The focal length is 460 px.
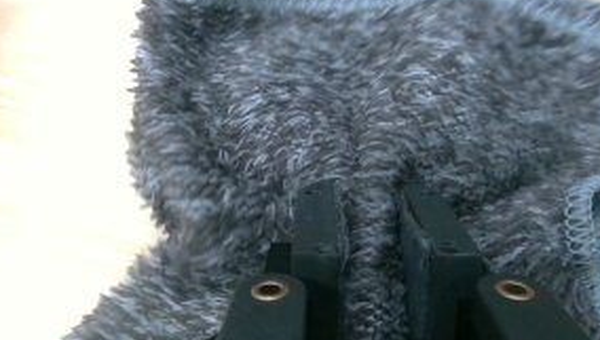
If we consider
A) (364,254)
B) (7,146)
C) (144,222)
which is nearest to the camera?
(364,254)

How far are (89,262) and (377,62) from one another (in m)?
0.096

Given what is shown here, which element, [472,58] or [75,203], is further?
[75,203]

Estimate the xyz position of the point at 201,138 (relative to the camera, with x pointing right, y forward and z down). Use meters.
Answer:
(-0.021, 0.100, -0.007)

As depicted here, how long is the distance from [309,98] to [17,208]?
10.0 cm

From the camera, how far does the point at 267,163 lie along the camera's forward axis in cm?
9.6

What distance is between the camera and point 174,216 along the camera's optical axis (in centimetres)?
9.3

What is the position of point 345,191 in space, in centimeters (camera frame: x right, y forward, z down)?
(0.9, 9.3, 0.4)

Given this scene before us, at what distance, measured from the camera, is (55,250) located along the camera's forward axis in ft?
0.444

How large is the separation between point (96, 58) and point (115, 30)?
13 mm

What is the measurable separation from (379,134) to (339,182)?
0.044ft

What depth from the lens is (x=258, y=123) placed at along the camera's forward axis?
0.101 meters

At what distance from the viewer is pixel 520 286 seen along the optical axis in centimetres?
6.8

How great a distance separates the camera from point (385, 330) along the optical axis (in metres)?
0.077

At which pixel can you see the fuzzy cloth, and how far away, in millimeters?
(387, 93), 100 millimeters

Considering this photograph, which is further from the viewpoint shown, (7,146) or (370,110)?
(7,146)

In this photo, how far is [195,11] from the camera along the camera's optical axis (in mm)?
121

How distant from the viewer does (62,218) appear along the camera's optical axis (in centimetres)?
14.0
